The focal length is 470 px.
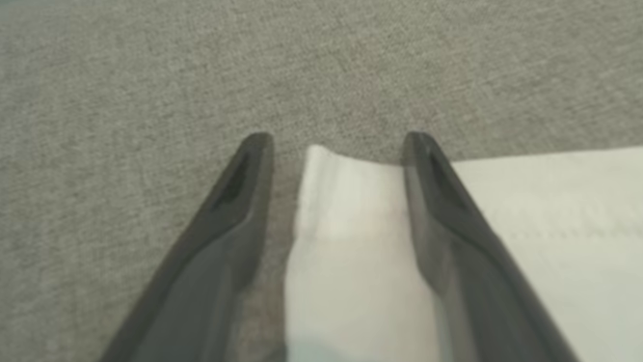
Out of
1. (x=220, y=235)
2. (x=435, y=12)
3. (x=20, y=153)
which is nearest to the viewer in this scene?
(x=220, y=235)

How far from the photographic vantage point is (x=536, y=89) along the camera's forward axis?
0.115 m

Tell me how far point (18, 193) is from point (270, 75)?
64 millimetres

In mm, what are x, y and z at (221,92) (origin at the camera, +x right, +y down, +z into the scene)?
(-25, -22, 116)

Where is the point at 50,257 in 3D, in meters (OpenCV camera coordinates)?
(-0.055, 0.015, 0.096)

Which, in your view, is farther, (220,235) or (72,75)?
(72,75)

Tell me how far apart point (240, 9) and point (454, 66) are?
63 millimetres

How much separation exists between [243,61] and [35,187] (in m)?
0.057

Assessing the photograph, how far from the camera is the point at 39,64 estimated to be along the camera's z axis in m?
0.126

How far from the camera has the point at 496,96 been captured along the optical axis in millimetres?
114

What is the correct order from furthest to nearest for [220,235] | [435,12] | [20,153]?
[435,12] > [20,153] > [220,235]

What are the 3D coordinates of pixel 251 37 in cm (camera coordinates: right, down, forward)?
(-2.0, -4.0, 12.7)

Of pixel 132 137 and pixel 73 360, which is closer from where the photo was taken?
pixel 73 360

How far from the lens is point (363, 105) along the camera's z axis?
0.368ft

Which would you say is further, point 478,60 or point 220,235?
point 478,60

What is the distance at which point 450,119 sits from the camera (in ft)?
0.363

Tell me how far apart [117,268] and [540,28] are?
12.1 cm

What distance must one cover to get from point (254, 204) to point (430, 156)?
3.6 cm

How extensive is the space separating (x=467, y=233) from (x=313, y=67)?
2.42 inches

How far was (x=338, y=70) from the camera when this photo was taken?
0.388 feet

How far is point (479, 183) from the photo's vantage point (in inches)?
3.95

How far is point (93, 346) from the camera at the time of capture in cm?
8.8

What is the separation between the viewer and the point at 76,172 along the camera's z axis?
106 millimetres
